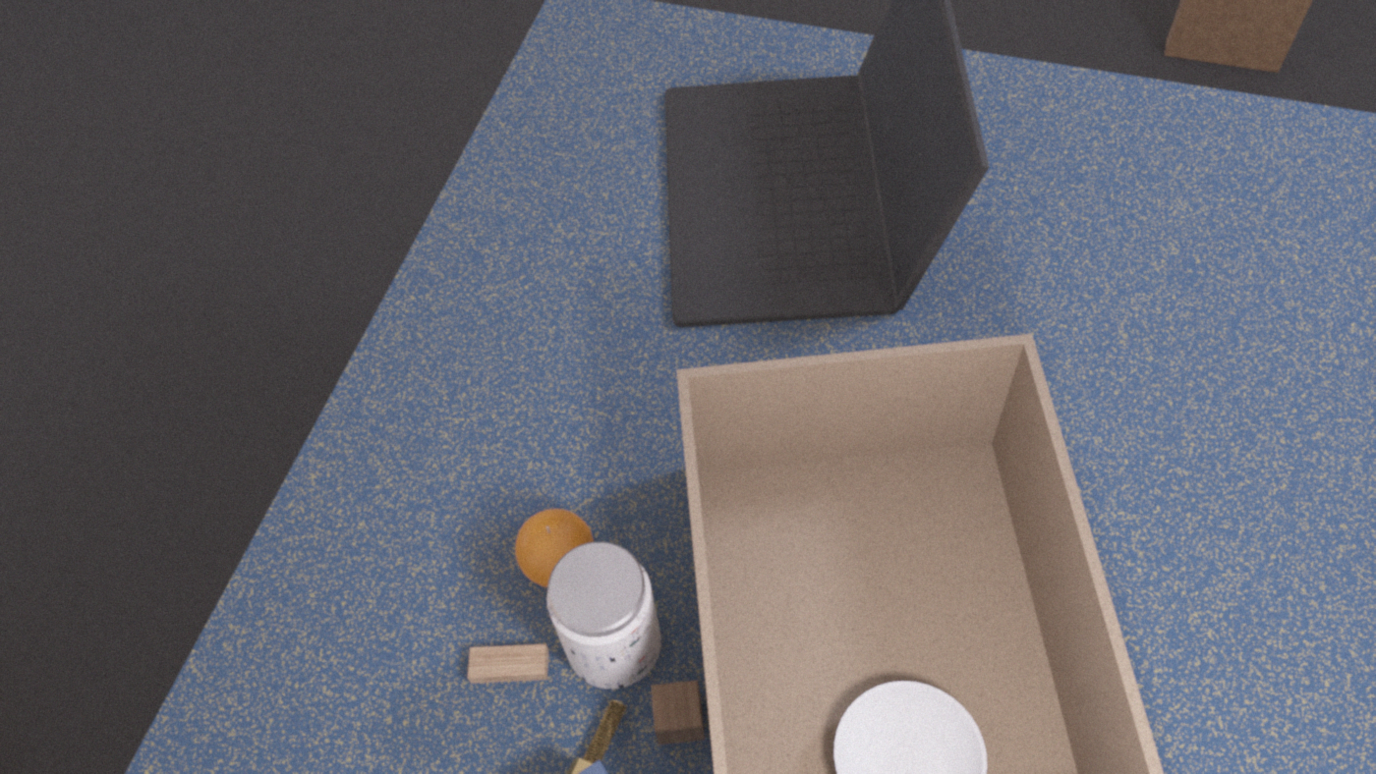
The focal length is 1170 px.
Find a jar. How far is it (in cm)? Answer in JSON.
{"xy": [604, 614], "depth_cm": 90.7}
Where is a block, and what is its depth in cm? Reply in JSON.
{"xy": [508, 663], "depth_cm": 101.2}
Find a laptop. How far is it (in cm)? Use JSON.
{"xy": [823, 180], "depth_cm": 129.8}
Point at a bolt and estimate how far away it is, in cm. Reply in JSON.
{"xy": [601, 738], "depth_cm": 97.0}
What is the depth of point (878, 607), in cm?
103.4
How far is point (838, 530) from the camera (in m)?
1.076
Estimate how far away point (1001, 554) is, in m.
1.054
